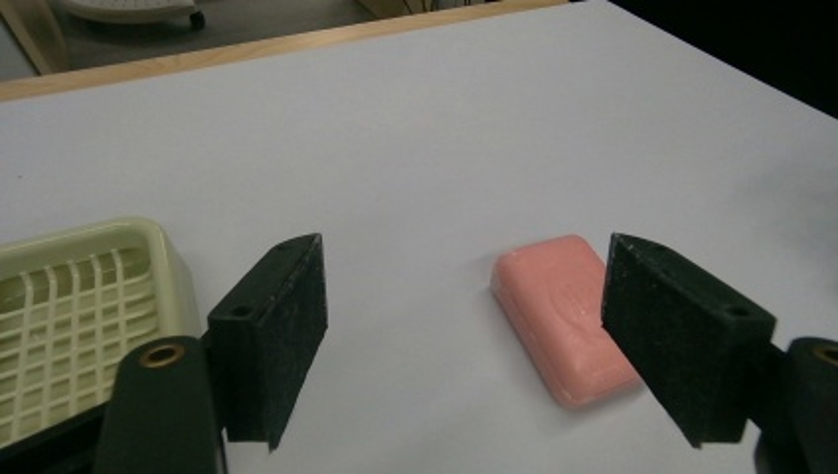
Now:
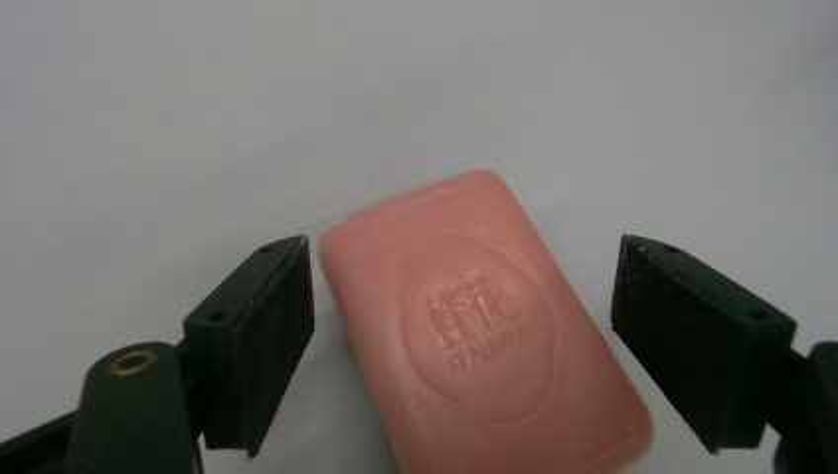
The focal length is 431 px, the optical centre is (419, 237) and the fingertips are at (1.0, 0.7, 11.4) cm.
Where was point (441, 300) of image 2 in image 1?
[566, 287]
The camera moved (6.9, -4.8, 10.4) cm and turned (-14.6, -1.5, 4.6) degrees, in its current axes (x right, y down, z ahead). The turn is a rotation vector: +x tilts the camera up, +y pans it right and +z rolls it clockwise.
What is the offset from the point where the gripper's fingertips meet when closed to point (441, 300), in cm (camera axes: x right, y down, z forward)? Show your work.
Same point in image 1: (566, 287)
Lens distortion: small
Without the rotation = (566, 287) rotated by (14.6, 1.5, -4.6) degrees = (579, 164)
Disparity in x = 579 − 441 = 138 px
Pixels from centre = 579 − 419 = 160 px
Depth = (focal length × move right − pixels from centre × move ahead) / disparity = (431 × 6.9 − 160 × 10.4) / 138 = (2973.9 − 1664) / 138 = 1309.9 / 138 = 9.5 cm
Right of the camera = (x − centre x) × depth / focal length = (441 − 419) × 9.5 / 431 = 0.5 cm
Down from the camera = (y − centre y) × depth / focal length = (300 − 237) × 9.5 / 431 = 1.4 cm
Offset = (right, down, depth) − fingertips = (0.5, 1.4, 9.5) − (1.0, 0.7, 11.4) = (-0.5, 0.7, -1.9) cm
Between the fingers? yes
